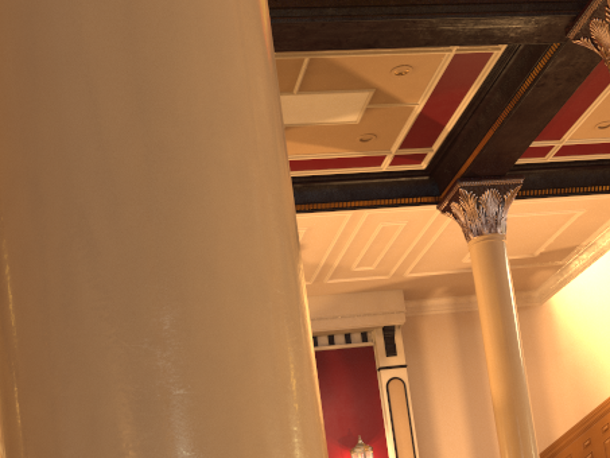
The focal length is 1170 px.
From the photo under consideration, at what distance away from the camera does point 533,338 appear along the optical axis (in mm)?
16476

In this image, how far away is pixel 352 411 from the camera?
50.5ft

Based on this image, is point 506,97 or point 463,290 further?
point 463,290

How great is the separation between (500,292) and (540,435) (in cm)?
572

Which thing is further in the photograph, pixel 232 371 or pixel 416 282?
pixel 416 282

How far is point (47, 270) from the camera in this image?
118 cm

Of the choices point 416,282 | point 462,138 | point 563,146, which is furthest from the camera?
point 416,282

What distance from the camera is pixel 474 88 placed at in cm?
1008

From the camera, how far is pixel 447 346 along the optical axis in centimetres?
1621

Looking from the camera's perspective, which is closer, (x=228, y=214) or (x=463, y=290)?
(x=228, y=214)

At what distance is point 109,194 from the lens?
1.19 m

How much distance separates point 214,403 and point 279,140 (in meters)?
0.34

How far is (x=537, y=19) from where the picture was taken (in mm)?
8539

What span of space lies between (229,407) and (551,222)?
13187 millimetres

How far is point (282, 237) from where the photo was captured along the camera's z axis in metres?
1.27

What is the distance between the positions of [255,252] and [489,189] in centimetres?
1009

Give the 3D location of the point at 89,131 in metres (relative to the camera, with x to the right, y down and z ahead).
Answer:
(-0.21, -0.09, 1.21)

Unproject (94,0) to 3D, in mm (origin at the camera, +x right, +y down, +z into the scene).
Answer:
(-212, -219, 1261)

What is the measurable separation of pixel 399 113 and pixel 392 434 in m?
6.08

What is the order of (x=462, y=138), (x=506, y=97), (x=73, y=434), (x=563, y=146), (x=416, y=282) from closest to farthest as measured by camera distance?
(x=73, y=434) < (x=506, y=97) < (x=462, y=138) < (x=563, y=146) < (x=416, y=282)

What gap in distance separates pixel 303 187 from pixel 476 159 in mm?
1666

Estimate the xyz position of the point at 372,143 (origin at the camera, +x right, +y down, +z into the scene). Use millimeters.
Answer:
(591, -731, 10873)

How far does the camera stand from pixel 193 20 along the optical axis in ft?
4.21
